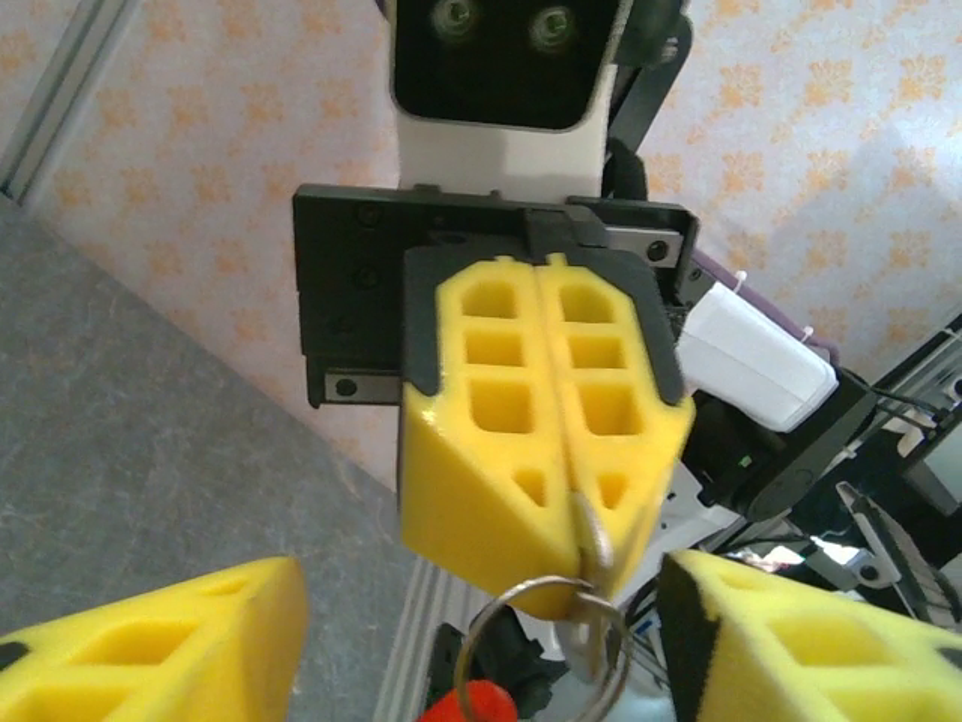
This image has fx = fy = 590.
How much left-right adjustment before the fingers are lined up with the red tag, in mm? Answer in JSON. Use signs: + is right. -> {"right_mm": 2}
How far should the fingers shift up or down, in the wrist frame, to be in line with the red tag, in mm? Answer in JSON. Use signs: + is up. -> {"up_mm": -8}
